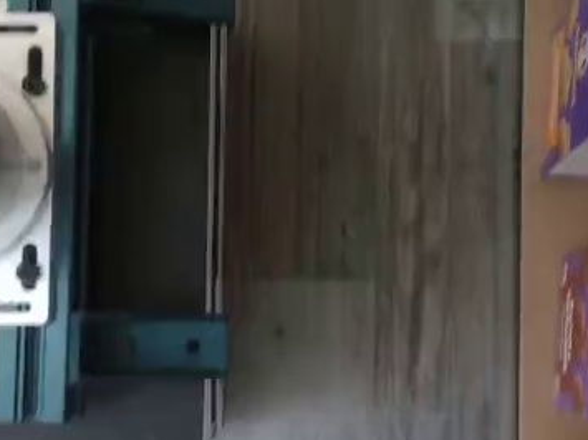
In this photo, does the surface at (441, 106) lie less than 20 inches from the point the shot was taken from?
no
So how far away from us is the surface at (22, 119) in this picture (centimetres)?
61.5 centimetres
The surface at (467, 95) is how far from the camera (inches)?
39.7 inches
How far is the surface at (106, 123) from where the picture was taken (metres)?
0.700 metres
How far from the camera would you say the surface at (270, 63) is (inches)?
40.5 inches
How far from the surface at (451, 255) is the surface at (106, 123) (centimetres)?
42.2 centimetres
